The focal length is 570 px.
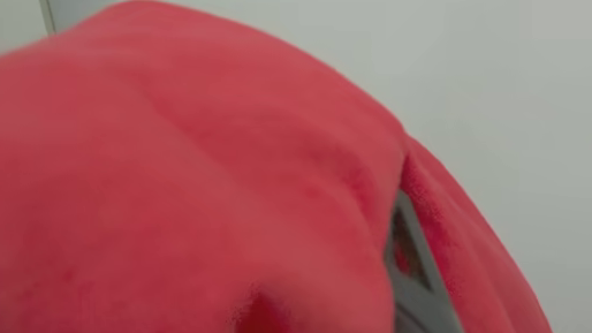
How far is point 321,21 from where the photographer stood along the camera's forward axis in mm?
668

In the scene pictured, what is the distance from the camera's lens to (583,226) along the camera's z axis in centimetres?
55.2

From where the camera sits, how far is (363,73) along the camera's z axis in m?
0.66

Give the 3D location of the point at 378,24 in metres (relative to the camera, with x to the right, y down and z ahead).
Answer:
(0.092, -0.159, 0.616)

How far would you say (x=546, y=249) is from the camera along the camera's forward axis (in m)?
0.59

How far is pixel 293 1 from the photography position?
0.69 m

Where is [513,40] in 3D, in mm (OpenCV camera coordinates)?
(211, -122, 521)

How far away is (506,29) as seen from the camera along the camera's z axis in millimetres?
520

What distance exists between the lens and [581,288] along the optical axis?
0.58 m

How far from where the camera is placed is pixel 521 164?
1.868 ft

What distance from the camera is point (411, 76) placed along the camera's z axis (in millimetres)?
614
